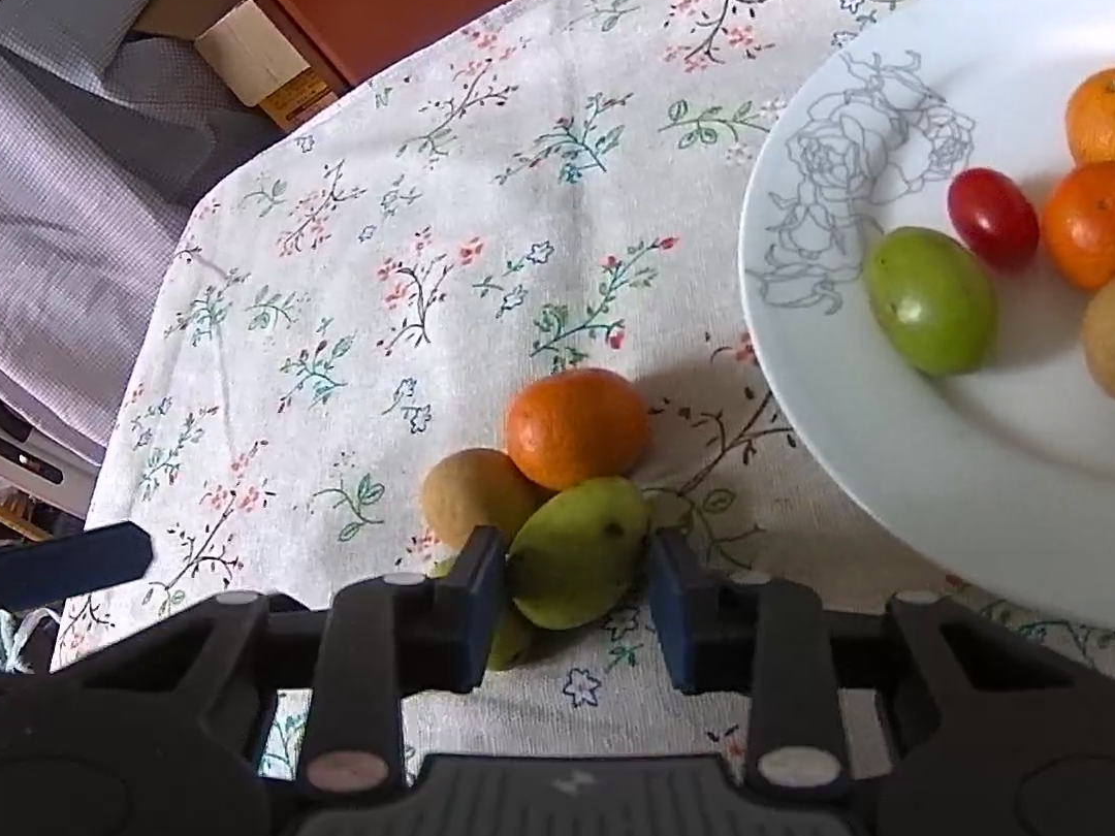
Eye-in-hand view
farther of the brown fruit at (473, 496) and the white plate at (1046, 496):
the brown fruit
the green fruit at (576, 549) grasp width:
34 millimeters
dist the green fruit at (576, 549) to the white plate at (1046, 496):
93 millimeters
